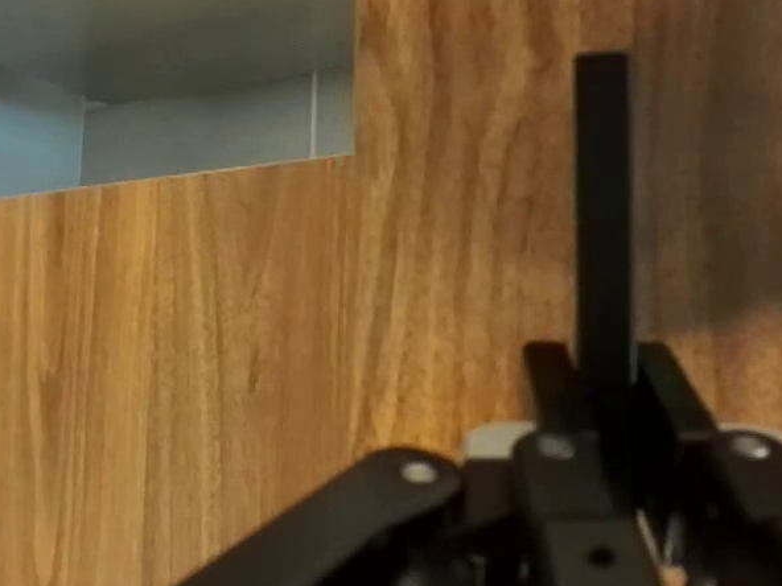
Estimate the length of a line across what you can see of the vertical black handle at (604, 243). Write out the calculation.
Actual size ≈ 5.6 cm
Edge pixels: (602, 52), (607, 415)
Size in the image = √((607 - 602)² + (415 - 52)²) = 363 px
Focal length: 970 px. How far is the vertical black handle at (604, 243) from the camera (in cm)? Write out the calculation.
Depth = focal length × actual size / size in the image = 970 × 5.6 / 363 = 15.0 cm
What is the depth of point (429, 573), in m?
0.119
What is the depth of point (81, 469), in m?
0.477
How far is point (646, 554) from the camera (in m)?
0.097
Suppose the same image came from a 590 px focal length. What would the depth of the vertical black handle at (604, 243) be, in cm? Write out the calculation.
Depth = focal length × actual size / size in the image = 590 × 5.6 / 363 = 9.1 cm
